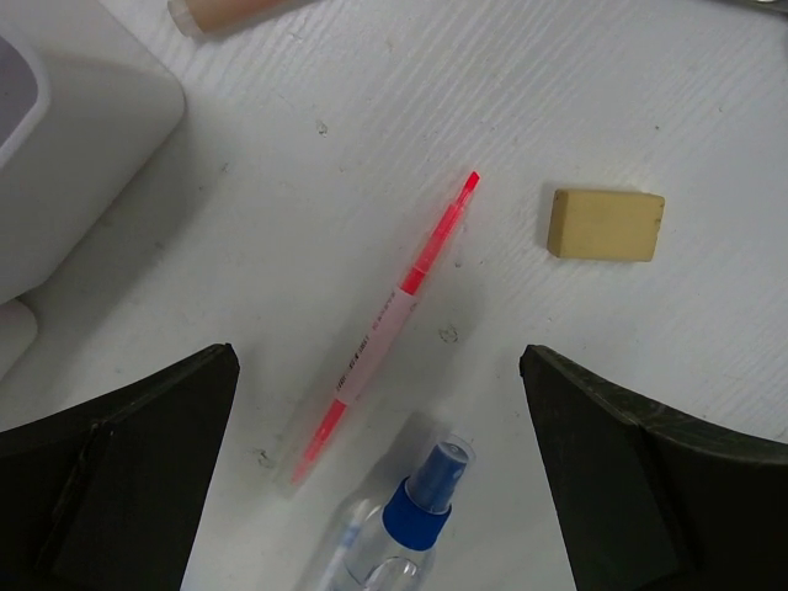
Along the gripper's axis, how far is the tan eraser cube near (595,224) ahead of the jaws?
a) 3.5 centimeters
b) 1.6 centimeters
a

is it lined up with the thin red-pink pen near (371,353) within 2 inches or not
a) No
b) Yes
b

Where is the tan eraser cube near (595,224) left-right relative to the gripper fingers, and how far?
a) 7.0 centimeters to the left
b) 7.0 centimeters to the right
b

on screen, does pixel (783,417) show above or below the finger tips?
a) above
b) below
b

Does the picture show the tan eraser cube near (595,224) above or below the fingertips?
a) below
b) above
b

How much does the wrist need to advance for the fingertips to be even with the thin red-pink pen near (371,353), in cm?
1.4 centimeters

